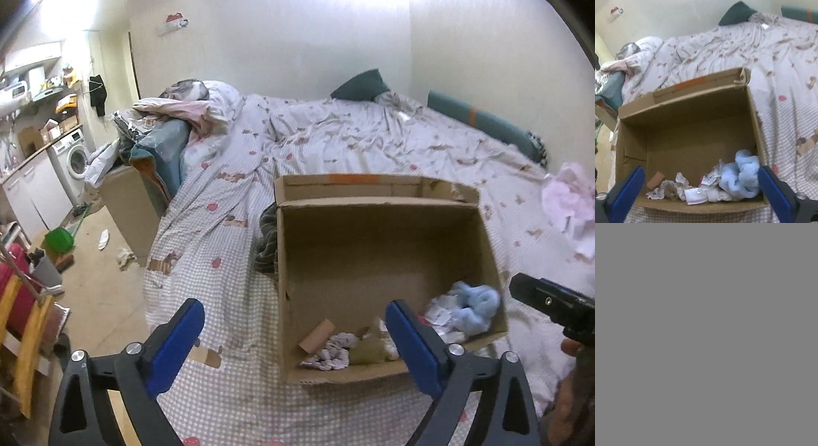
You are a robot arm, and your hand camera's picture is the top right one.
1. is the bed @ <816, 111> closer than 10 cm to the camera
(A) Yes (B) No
B
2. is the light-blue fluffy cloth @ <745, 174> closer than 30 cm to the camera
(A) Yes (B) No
A
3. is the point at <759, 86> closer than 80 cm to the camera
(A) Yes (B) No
A
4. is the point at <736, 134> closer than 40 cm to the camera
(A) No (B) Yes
B
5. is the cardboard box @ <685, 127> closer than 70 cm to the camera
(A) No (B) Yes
B
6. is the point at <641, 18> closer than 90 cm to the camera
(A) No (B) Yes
A
